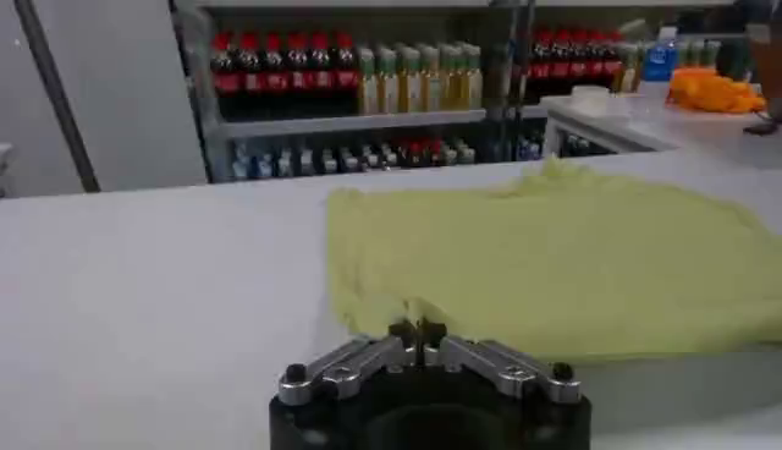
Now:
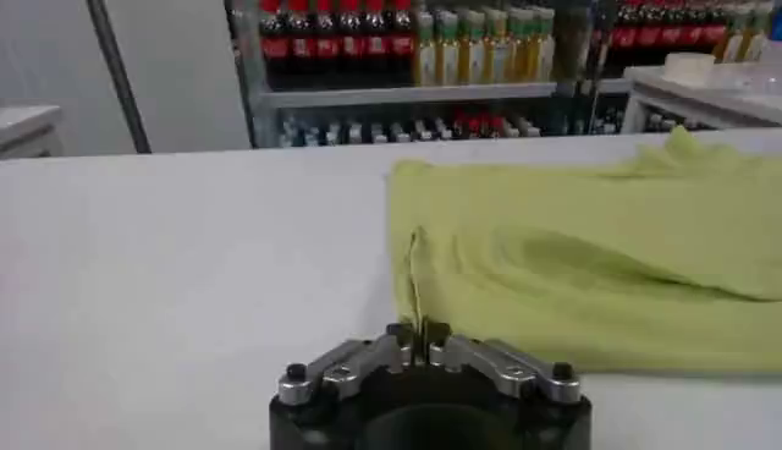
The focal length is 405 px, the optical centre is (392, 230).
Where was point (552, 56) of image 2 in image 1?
[481, 87]
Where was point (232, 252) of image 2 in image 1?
[213, 273]
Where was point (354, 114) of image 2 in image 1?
[306, 141]
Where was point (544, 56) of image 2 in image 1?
[473, 87]
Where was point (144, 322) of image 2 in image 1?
[150, 329]
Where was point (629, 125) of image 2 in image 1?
[548, 146]
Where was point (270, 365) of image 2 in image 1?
[254, 351]
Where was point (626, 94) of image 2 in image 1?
[545, 119]
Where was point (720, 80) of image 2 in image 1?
[613, 109]
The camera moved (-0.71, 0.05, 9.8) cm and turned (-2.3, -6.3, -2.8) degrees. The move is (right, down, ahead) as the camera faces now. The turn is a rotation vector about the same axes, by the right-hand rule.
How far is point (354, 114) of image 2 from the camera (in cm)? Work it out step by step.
Match in image 1: (306, 141)
Lens distortion: small
Corrected for the turn = (306, 141) rotated by (2.3, 6.3, 2.8) degrees = (356, 122)
Shift in y = 122 − 114 = 8 px, too small to triangulate
Depth by eye ≈ 138.2 cm
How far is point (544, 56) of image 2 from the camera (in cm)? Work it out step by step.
Match in image 1: (473, 87)
Lens distortion: small
Corrected for the turn = (473, 87) rotated by (2.3, 6.3, 2.8) degrees = (530, 69)
Shift in x = 530 − 544 = -14 px
Pixels from centre = 530 − 392 = 138 px
Depth = (focal length × move right − pixels from centre × move ahead) / shift = (405 × (-0.71) − 138 × 9.8) / (-14) = (-287.55 − 1352.4) / (-14) = -1639.95 / (-14) = 117.1 cm
